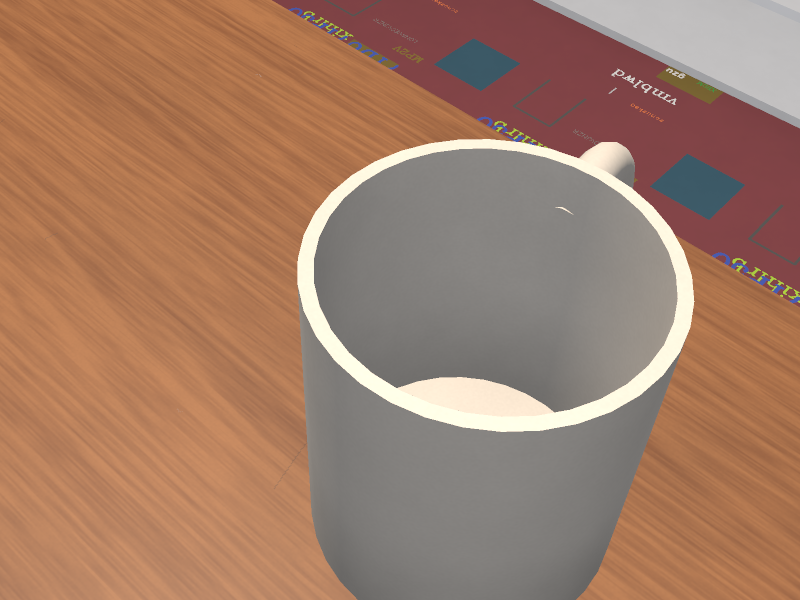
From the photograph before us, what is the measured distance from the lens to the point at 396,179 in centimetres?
21.7

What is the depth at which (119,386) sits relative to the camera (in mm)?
277

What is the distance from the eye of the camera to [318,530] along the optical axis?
0.24 m

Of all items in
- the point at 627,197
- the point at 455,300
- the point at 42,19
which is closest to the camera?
the point at 627,197

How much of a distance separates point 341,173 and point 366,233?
11.6 cm

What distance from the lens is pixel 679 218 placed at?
1253 millimetres

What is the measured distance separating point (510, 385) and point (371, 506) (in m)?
0.08

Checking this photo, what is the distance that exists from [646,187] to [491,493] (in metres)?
1.15

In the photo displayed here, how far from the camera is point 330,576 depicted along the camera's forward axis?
243mm

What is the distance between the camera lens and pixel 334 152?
341mm

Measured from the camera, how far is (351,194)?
0.685 feet

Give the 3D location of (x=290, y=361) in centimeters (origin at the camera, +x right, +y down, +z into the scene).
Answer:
(-3.0, 1.7, 28.4)

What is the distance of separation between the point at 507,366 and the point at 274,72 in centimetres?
15.5

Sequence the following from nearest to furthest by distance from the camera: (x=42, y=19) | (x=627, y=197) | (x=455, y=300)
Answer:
(x=627, y=197) → (x=455, y=300) → (x=42, y=19)

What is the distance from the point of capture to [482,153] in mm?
219

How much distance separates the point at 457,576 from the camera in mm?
211

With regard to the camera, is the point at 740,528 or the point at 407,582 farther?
the point at 740,528

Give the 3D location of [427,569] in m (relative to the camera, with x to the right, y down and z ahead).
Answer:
(0.006, 0.054, 0.212)

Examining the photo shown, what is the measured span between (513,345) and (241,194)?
110 millimetres

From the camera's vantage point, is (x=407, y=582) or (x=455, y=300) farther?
(x=455, y=300)

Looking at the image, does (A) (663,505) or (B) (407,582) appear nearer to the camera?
(B) (407,582)

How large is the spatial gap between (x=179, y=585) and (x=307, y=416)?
57 mm

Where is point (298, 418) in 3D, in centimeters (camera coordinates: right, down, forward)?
(-2.6, 3.1, 27.2)
